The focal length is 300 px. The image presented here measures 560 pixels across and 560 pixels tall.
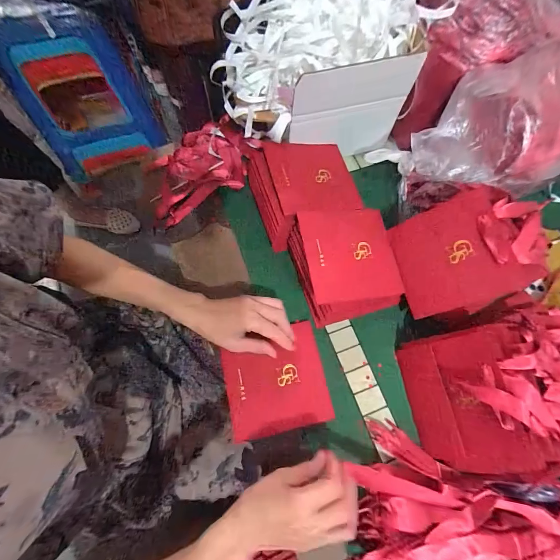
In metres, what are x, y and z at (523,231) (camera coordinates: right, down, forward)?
(0.313, -0.062, 0.381)

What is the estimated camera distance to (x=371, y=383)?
17.11 inches

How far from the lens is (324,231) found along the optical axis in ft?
1.416

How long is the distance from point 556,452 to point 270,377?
331 millimetres

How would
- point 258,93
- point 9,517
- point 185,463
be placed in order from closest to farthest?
point 9,517 → point 258,93 → point 185,463

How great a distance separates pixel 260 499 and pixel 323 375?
17.4cm

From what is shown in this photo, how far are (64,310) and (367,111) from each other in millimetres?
519

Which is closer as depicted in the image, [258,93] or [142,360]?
[258,93]

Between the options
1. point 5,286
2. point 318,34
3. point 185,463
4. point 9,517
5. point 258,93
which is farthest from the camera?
point 185,463

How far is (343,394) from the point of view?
42.9 cm

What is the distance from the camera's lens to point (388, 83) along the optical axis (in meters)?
0.428

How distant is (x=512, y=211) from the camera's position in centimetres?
38.0

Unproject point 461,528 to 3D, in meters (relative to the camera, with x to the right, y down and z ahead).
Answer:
(0.216, 0.295, 0.351)

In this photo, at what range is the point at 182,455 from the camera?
0.508 metres

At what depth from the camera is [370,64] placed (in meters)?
0.394

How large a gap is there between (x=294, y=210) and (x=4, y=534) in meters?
0.431

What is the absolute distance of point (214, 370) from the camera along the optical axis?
0.531m

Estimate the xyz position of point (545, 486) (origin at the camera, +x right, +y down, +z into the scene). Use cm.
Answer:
(31.6, 24.6, 35.2)

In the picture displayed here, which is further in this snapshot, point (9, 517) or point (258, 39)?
point (258, 39)

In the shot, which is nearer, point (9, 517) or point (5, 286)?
point (9, 517)

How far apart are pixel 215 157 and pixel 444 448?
577 mm

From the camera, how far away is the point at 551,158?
388mm

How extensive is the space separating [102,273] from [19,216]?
106mm
